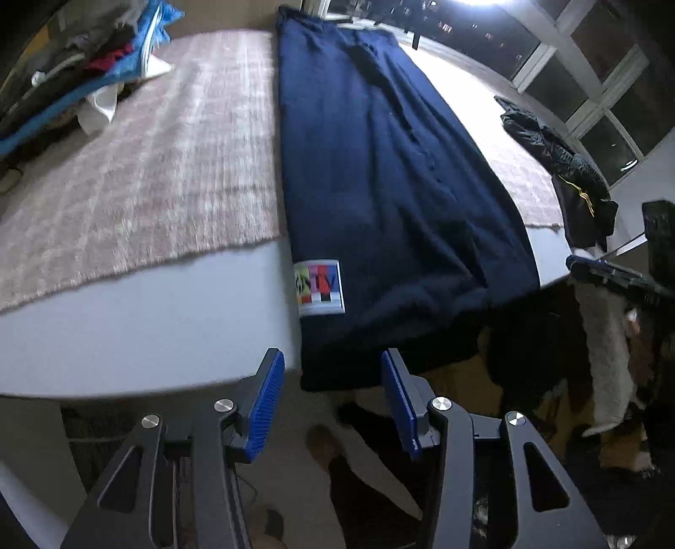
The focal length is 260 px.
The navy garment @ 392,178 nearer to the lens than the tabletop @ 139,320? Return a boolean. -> false
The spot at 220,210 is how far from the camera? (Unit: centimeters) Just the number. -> 16.0
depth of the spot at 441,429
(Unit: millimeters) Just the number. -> 67
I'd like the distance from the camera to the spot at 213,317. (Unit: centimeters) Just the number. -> 13.8
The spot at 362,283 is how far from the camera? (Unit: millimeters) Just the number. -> 163
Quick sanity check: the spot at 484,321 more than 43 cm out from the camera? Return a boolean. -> false
